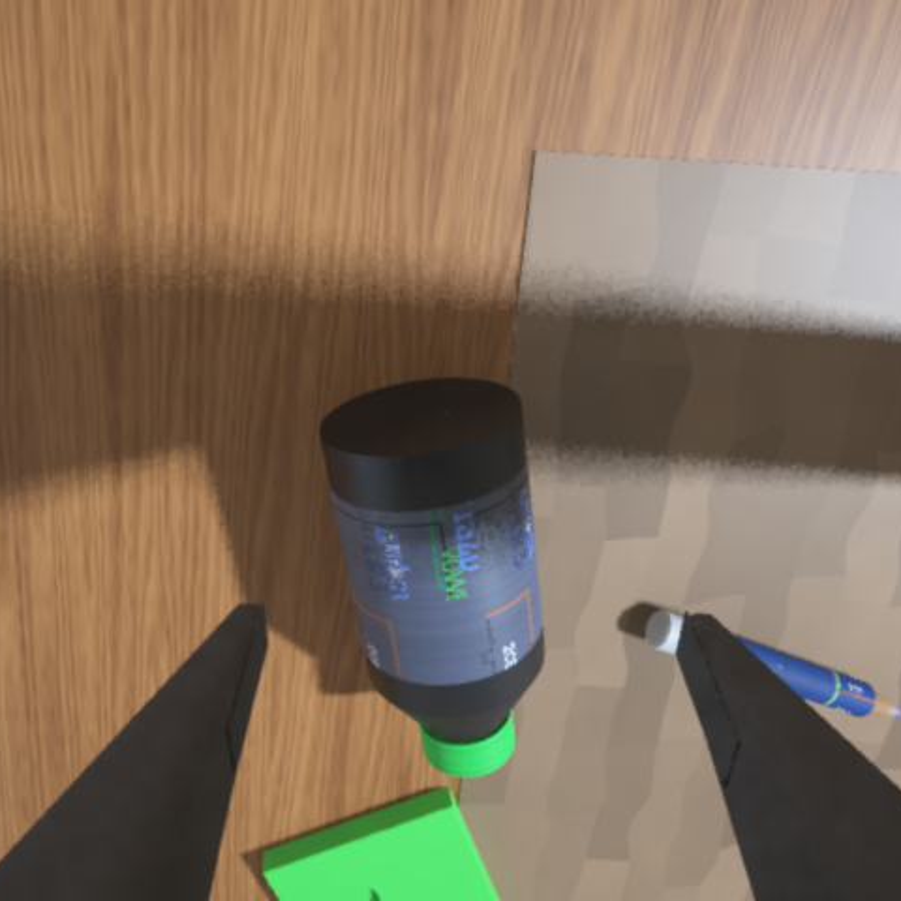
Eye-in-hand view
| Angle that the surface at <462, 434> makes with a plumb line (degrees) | 1 |
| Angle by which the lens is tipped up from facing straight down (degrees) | 25 |
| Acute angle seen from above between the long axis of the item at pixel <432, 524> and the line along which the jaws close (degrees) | 81 |
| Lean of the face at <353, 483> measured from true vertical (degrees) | 41 |
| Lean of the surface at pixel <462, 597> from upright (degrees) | 86 |
